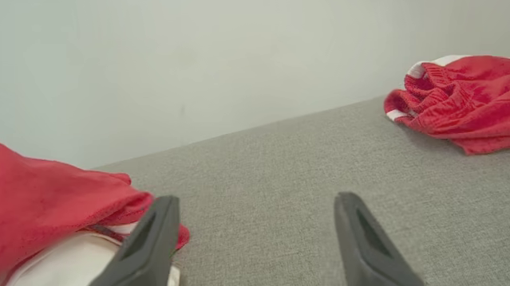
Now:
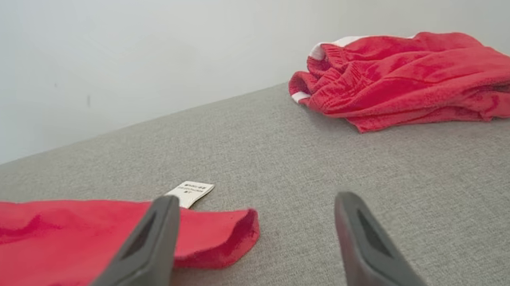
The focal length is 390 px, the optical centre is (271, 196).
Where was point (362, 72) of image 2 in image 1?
[468, 92]
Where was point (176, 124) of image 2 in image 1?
[269, 137]
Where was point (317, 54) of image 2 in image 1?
[415, 73]
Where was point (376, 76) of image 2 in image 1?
[484, 98]
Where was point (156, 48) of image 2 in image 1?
[245, 62]
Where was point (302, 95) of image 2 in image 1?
[399, 114]
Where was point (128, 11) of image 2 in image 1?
[223, 27]
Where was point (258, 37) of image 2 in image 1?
[345, 53]
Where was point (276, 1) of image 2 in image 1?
[365, 18]
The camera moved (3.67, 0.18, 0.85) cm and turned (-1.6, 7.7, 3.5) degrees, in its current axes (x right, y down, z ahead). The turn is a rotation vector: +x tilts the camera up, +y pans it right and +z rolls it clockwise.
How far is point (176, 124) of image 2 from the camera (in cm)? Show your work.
In image 1: (269, 137)
Lens distortion: small
With the camera's turn undone = (269, 137) rotated by (1.6, -7.7, -3.5) degrees = (212, 127)
Disparity in x = 212 - 176 = 36 px
Pixels from centre = 212 - 271 = -59 px
Depth = (focal length * move right - pixels from centre * move ahead) / disparity = (390 * 3.67 - (-59) * 0.85) / 36 = (1431.3 - (-50.15)) / 36 = 1481.45 / 36 = 41.2 cm
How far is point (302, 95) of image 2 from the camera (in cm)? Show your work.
In image 1: (399, 114)
Lens distortion: small
With the camera's turn undone = (399, 114) rotated by (1.6, -7.7, -3.5) degrees = (338, 100)
Disparity in x = 338 - 302 = 36 px
Pixels from centre = 338 - 271 = 67 px
Depth = (focal length * move right - pixels from centre * move ahead) / disparity = (390 * 3.67 - 67 * 0.85) / 36 = (1431.3 - 56.95) / 36 = 1374.35 / 36 = 38.2 cm
